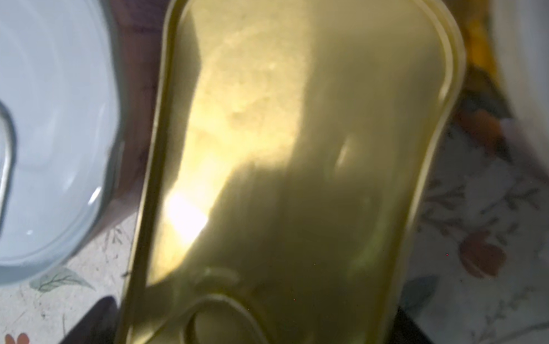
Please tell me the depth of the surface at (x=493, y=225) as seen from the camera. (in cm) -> 11.5 centimetres
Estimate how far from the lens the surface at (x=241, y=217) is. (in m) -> 0.076 metres
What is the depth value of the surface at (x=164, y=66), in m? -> 0.071 metres
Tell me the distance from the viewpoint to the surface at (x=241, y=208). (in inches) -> 3.0 inches
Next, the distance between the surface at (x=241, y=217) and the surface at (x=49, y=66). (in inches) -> 1.8 inches
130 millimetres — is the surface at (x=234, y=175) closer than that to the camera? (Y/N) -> Y
